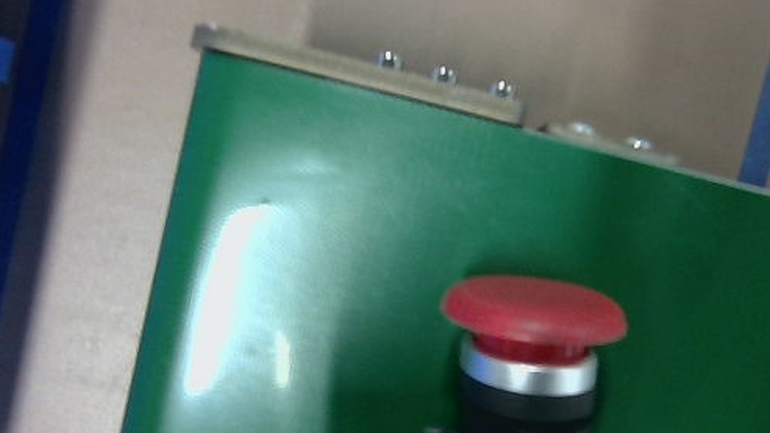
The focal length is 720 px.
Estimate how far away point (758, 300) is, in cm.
18.1
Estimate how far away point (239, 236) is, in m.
0.176
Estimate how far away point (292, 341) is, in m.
0.178
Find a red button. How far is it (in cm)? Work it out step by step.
Location: (525, 319)
Edges: (442, 307), (626, 333)
Size in the image = sqrt((626 - 442)^2 + (333 - 307)^2) = 186 px
Actual size ≈ 4.3 cm
Distance from the camera = focal length * actual size / size in the image = 720 * 4.3 / 186 = 16.6 cm
